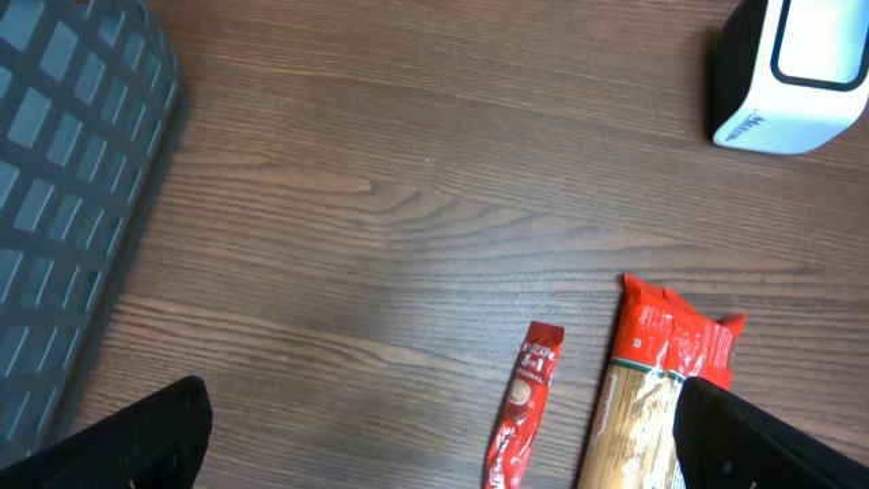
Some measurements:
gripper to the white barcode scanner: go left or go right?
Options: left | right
right
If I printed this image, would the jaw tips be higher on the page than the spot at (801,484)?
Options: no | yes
yes
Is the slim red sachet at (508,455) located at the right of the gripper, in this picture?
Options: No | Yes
Yes
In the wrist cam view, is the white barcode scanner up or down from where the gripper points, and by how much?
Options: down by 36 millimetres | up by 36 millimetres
up by 36 millimetres
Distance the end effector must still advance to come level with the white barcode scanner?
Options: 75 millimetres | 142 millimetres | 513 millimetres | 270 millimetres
270 millimetres
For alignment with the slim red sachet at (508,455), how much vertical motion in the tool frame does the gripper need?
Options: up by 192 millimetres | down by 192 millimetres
down by 192 millimetres
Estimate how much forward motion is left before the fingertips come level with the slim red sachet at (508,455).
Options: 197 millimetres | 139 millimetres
139 millimetres
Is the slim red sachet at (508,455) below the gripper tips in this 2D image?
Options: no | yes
yes
